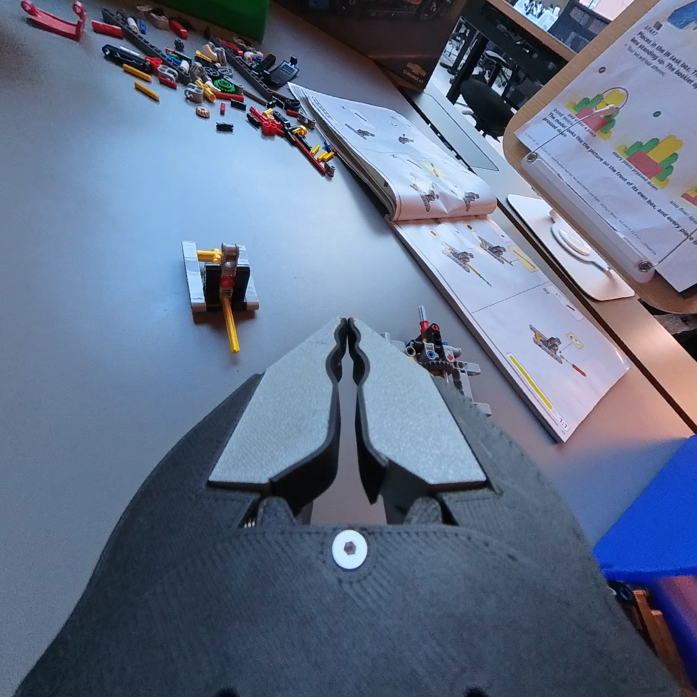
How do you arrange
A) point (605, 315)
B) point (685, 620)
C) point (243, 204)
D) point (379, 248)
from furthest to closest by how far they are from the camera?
point (605, 315), point (379, 248), point (243, 204), point (685, 620)

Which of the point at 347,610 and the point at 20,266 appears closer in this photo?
the point at 347,610

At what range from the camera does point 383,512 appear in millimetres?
165

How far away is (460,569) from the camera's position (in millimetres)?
47

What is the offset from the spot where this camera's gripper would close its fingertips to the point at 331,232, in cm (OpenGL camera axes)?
(-1.6, 9.4, -12.1)

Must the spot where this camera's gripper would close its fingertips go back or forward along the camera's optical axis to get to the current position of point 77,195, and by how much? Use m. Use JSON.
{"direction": "forward", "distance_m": 0.042}

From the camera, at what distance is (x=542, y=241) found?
17.49 inches

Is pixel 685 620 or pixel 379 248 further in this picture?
pixel 379 248

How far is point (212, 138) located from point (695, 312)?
1.761 feet

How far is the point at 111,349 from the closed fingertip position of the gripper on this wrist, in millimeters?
127

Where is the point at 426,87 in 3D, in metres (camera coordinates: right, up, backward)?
(0.172, 0.577, -0.647)

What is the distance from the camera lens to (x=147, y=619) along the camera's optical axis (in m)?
0.04

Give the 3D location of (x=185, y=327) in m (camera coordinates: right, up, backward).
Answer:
(-0.098, 0.012, -0.177)

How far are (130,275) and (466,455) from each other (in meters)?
0.21

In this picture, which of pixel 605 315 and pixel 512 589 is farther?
pixel 605 315

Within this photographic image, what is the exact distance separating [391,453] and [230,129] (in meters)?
0.36

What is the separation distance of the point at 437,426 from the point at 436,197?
0.34 m

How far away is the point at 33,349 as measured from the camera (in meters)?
0.14

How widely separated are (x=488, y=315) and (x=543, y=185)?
22.9 cm

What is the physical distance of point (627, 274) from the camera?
0.34 meters

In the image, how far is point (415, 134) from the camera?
45.6 centimetres

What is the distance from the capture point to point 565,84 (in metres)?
0.38

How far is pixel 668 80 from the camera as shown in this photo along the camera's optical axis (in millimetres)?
327

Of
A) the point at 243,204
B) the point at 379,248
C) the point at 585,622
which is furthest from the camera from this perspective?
the point at 379,248

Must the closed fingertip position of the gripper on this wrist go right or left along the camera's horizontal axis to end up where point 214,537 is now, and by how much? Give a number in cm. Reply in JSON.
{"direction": "left", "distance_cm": 2.5}

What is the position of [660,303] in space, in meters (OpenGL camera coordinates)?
(0.356, 0.051, -0.334)

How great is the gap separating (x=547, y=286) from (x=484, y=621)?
1.364 ft
